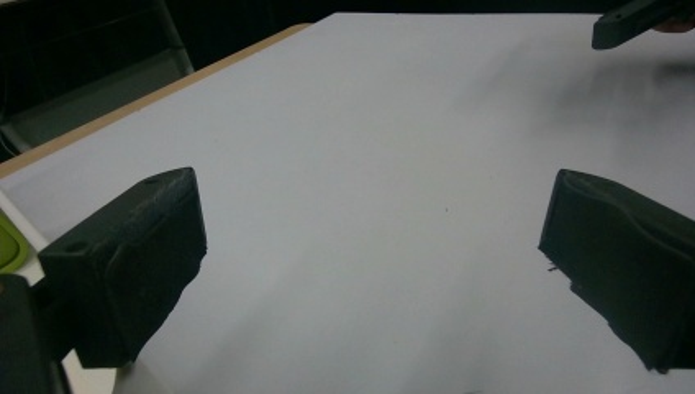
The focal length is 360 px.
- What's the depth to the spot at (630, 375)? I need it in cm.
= 13.6
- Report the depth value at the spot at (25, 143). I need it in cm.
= 134.8
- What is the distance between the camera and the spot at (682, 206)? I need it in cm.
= 19.8
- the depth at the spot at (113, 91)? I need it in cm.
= 156.3
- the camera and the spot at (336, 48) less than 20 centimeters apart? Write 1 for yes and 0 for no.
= 0
